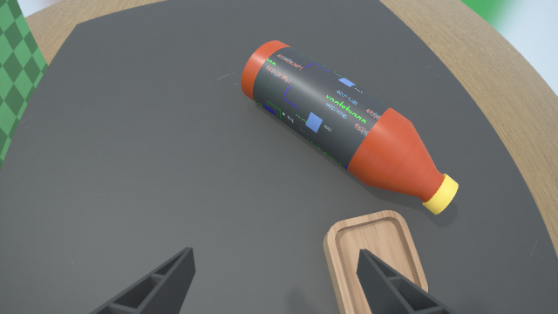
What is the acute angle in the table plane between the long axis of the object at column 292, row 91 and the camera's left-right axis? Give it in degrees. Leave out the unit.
43
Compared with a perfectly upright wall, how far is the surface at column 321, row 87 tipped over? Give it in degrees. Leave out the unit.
68
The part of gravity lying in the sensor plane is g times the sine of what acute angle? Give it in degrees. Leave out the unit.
34
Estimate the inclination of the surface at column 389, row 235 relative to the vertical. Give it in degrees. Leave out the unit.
90
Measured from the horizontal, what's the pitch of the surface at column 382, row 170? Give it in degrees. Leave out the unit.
70
